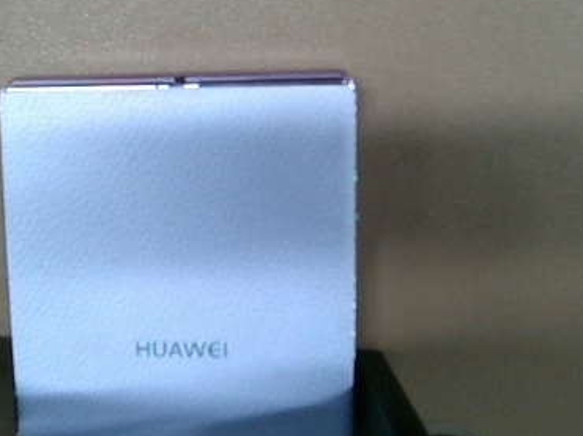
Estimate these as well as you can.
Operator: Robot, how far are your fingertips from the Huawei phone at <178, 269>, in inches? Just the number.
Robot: 2.0
